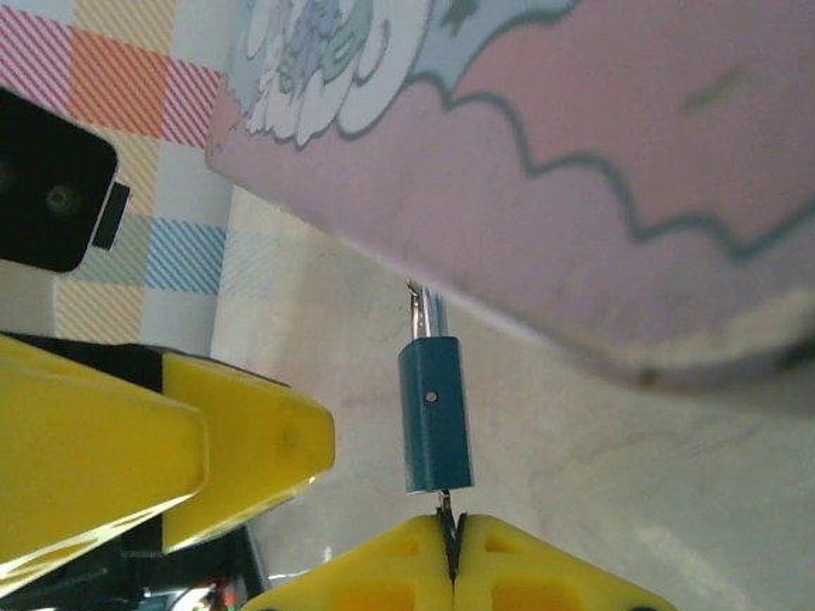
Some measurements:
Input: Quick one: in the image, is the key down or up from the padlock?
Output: down
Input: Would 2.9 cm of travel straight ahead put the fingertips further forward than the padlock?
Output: yes
